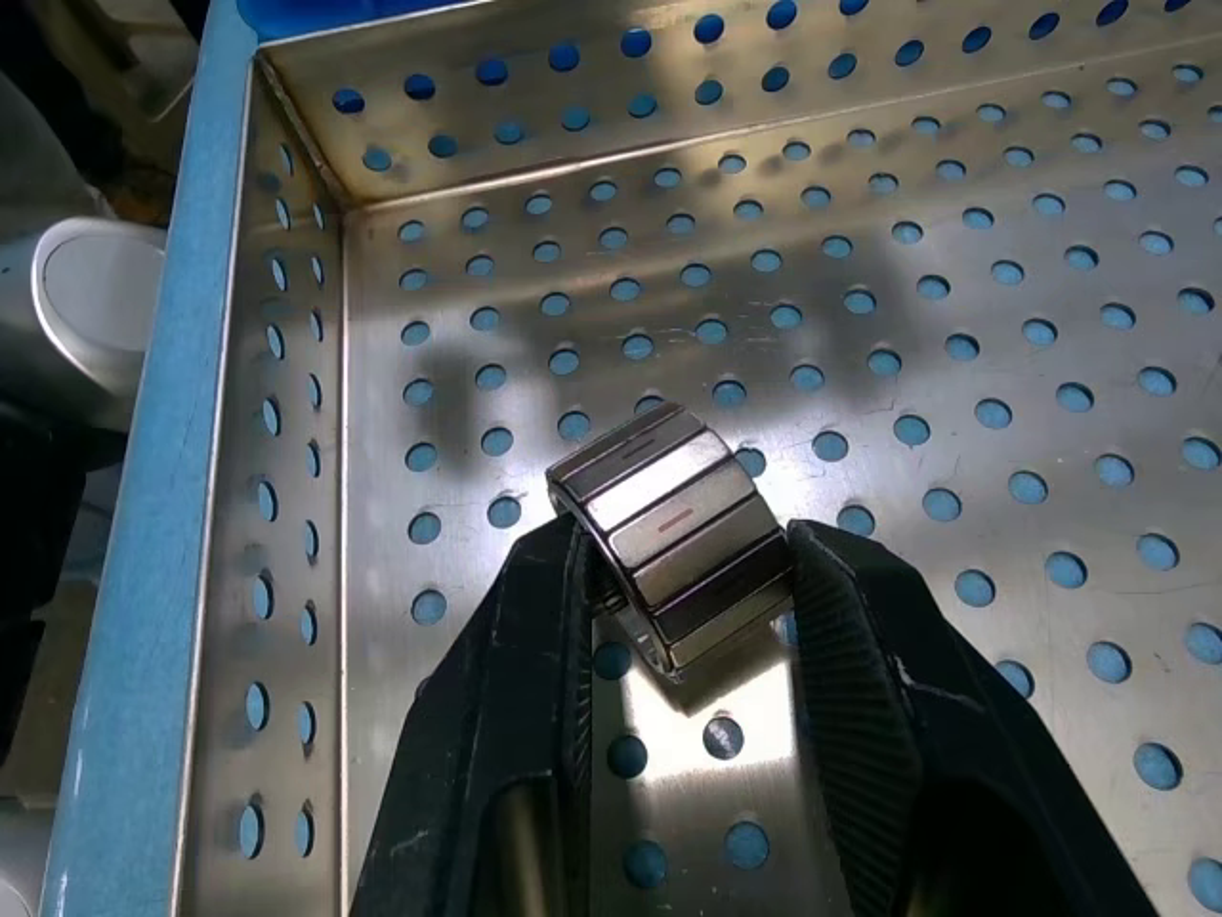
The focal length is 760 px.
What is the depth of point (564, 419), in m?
0.142
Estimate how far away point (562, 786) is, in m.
0.060
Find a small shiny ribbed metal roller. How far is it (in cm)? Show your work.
Location: (680, 524)
Endpoints: (612, 429), (736, 633)
Span in pixels = √((736 − 612)² + (633 − 429)²) = 239 px
Real span ≈ 3.2 cm
Distance = focal length × real span / span in pixels = 760 × 3.2 / 239 = 10.2 cm
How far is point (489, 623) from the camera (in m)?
0.074
